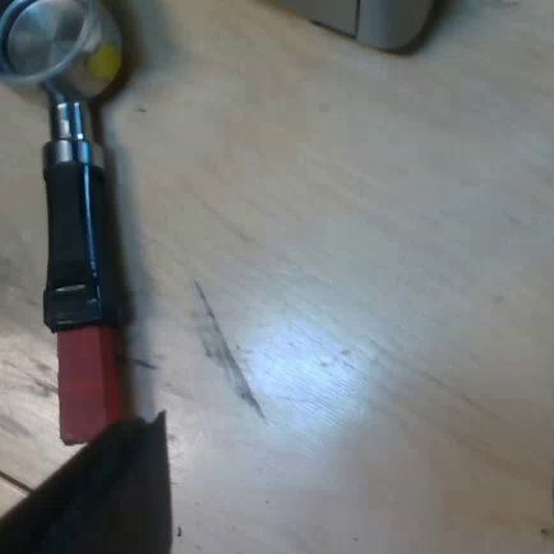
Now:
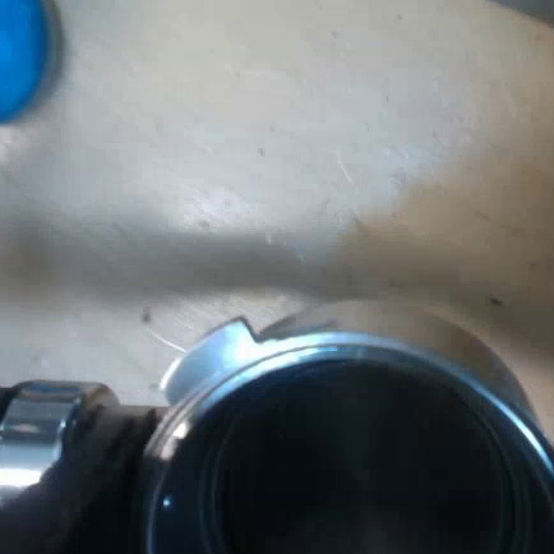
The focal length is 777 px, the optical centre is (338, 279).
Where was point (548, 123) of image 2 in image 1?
[165, 5]
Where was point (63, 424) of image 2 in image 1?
out of view
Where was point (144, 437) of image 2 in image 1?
on the gripper
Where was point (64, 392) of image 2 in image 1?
out of view
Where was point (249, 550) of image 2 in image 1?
out of view
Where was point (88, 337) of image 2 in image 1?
out of view
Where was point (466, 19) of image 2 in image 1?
out of view
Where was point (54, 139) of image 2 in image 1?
out of view
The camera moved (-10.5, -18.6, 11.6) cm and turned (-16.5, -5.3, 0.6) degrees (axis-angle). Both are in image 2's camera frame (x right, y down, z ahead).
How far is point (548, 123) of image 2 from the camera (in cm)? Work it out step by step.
Same point in image 1: (165, 5)
Lens distortion: small
With the camera's turn undone = (165, 5) rotated by (16.5, 5.3, -0.6) degrees = (213, -274)
Disparity in y = -274 - 123 = -397 px
Pixels from centre = -274 - 279 = -553 px
Depth = (focal length * move down - pixels from centre * move ahead) / disparity = (777 * (-18.6) - (-553) * 11.6) / (-397) = (-14452.2 - (-6414.8)) / (-397) = -8037.4 / (-397) = 20.2 cm
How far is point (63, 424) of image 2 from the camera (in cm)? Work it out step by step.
Same point in image 1: out of view, so can't triangulate
Depth: about 13.3 cm
